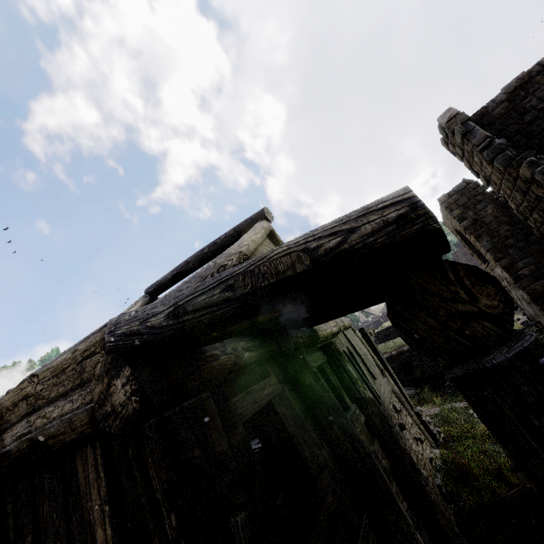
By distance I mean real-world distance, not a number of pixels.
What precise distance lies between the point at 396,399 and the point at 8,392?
16.0 meters

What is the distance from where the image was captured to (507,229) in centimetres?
1466

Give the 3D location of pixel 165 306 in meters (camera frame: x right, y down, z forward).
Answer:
(-0.78, 0.25, 2.00)

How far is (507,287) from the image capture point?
56.9ft

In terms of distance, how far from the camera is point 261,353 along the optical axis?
365 cm

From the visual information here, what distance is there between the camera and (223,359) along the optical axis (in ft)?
9.29

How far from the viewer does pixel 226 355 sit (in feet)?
9.59

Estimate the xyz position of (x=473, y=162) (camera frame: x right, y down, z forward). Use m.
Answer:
(6.94, -3.77, 9.39)

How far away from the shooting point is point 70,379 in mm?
2496

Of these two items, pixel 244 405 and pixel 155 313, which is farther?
pixel 244 405

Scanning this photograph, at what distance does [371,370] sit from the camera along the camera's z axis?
8.21 meters

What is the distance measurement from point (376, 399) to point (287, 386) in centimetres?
422

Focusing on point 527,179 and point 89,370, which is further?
point 527,179

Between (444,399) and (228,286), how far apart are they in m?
17.7

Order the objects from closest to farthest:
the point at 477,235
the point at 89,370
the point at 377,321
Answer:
the point at 89,370, the point at 477,235, the point at 377,321

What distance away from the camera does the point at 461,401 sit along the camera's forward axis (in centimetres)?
1293

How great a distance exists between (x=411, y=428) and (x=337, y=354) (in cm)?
494

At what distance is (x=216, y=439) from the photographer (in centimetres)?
191

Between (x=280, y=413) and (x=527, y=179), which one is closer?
(x=280, y=413)

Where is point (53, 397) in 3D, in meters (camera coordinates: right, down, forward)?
(-2.10, 1.20, 2.61)

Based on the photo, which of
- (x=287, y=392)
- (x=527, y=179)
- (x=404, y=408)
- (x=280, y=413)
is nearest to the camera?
(x=280, y=413)

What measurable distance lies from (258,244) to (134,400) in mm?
4326

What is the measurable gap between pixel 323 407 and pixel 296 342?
1.25 m
